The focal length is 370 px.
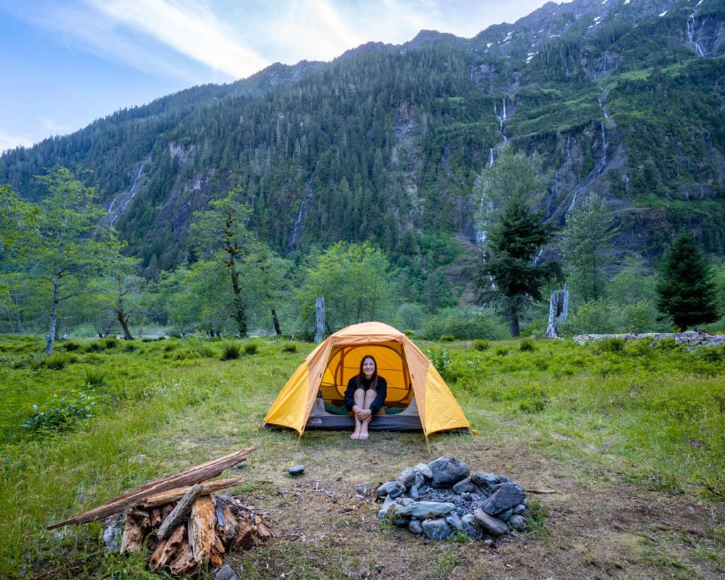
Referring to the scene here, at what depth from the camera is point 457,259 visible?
73.2 m

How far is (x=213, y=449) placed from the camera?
18.6 feet

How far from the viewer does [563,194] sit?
71438 millimetres

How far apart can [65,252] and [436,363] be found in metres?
18.8

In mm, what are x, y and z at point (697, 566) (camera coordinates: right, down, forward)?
(2667, 2205, 2965)

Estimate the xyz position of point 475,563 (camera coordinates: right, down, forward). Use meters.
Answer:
(0.93, 2.25, 3.07)

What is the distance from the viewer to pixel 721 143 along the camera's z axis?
7044 centimetres

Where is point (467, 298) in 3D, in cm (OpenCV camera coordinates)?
(1734, 134, 6147)

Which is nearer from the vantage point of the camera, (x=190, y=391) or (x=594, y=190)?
(x=190, y=391)

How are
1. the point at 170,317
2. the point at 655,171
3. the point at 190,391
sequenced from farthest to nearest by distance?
the point at 655,171
the point at 170,317
the point at 190,391

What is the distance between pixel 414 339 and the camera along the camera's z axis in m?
20.7

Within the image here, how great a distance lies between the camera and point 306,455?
5547mm

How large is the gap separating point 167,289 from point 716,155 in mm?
95324

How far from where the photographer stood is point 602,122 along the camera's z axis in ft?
246

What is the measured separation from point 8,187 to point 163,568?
14098mm

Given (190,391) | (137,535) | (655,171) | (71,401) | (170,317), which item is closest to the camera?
(137,535)

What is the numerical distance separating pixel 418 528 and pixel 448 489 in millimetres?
726

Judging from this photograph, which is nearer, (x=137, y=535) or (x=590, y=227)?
(x=137, y=535)

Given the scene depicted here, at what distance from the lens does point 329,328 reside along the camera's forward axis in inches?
956

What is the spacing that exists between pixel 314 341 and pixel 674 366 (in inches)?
621

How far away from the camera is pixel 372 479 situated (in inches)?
185

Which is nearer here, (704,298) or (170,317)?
(704,298)

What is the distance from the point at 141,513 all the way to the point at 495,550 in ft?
10.1
